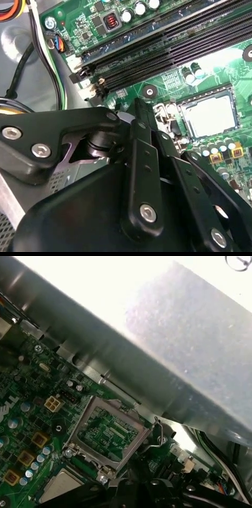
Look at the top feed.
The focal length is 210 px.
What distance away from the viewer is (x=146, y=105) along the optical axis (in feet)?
0.51

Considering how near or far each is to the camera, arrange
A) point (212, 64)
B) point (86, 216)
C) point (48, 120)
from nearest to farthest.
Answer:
point (86, 216) → point (48, 120) → point (212, 64)

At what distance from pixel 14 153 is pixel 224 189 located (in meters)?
0.10

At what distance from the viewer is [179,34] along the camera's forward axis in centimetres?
13.8

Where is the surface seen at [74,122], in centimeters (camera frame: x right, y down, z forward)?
(-2.4, -0.1, 9.4)

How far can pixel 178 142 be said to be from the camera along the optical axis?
0.618 ft

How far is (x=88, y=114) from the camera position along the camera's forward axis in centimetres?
10.6

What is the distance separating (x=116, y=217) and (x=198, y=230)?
27mm

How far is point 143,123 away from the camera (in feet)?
0.41

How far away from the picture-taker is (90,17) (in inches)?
5.41

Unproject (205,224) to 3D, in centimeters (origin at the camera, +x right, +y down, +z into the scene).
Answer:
(2.7, 3.3, 7.1)

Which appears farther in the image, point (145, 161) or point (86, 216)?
point (145, 161)

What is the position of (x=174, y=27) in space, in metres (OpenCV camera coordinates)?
(0.031, -0.063, 0.132)

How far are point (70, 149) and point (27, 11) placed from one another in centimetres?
9.1

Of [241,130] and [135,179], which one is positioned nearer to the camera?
[135,179]

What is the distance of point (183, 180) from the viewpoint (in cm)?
8.9

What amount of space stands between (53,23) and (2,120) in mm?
93

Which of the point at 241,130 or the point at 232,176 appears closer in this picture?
the point at 241,130

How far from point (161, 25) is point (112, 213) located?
99 millimetres

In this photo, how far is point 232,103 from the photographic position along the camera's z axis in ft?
0.53

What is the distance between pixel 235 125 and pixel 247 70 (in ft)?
0.15

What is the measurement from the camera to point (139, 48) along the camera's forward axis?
142 mm

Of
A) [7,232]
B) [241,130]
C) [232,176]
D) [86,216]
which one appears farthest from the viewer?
[232,176]
